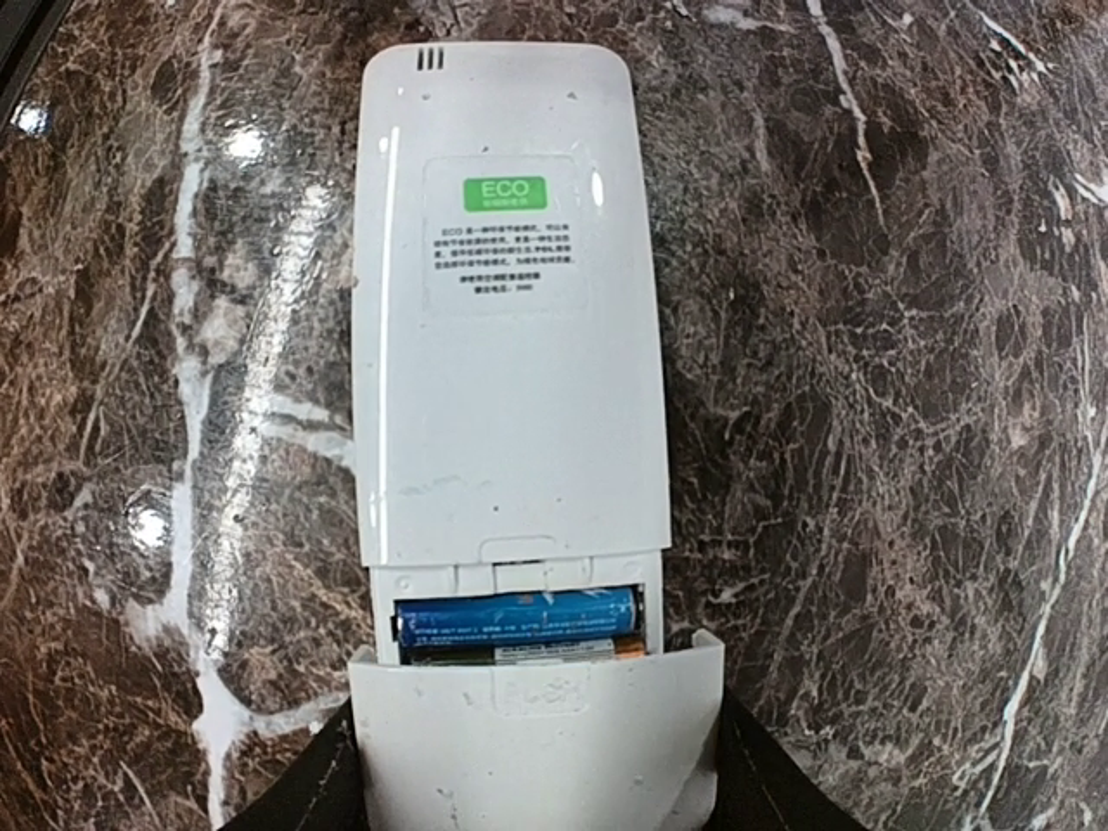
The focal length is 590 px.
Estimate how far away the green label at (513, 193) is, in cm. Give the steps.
Physical size ≈ 1.5 cm
Edges: (464, 195), (545, 193)
Size in pixels = sqrt((545 - 464)^2 + (195 - 193)^2) = 81 px
Depth = focal length * physical size / size in pixels = 590 * 1.5 / 81 = 10.9 cm
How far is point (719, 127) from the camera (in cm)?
12.6
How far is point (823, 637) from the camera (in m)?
0.120
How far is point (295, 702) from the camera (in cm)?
10.7
